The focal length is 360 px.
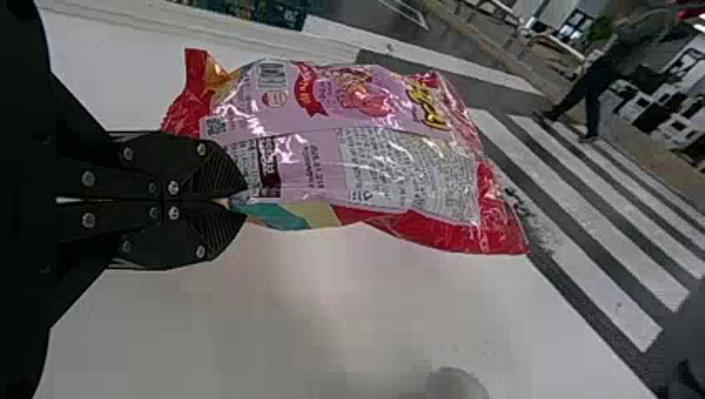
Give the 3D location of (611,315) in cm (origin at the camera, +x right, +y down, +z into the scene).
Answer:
(136.6, 63.3, 193.3)

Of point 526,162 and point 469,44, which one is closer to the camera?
point 526,162

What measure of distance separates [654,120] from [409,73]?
649.7 centimetres

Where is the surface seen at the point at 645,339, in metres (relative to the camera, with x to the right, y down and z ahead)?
(1.538, 0.760, 1.913)

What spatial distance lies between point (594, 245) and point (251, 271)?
2.801m

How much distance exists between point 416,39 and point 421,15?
6.046ft

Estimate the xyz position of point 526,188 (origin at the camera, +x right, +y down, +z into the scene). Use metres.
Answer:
(1.262, -0.070, 2.703)

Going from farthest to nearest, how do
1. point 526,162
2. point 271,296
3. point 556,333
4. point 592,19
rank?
1. point 592,19
2. point 526,162
3. point 556,333
4. point 271,296

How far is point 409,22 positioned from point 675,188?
4.505 meters

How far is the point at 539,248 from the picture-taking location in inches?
83.64

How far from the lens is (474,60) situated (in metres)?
5.445

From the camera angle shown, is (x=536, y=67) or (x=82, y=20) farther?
(x=536, y=67)

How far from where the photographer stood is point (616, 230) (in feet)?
9.463

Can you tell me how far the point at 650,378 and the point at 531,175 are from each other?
162.7 centimetres

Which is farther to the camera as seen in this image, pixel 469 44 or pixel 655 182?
pixel 469 44

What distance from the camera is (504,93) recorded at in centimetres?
468.9

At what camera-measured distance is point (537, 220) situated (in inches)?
94.11

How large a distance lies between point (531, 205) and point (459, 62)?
120.17 inches

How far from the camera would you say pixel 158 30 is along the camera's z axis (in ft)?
1.762

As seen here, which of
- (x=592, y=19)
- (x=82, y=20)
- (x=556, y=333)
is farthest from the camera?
(x=592, y=19)

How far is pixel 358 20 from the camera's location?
13.599ft

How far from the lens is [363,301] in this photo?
0.330 meters

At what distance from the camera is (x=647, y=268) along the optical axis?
2607 millimetres
